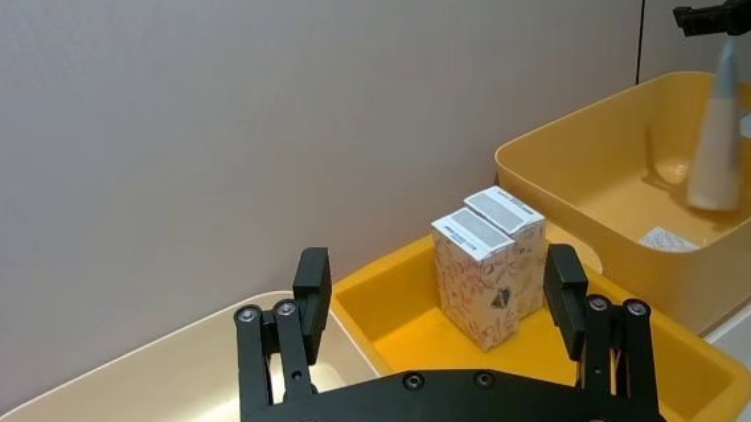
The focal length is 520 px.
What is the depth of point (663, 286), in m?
0.350
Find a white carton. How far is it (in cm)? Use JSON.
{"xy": [476, 255], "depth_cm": 37.5}
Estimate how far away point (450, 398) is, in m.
0.129
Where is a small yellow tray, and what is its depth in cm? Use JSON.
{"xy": [385, 302], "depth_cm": 43.4}
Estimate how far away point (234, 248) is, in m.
0.381
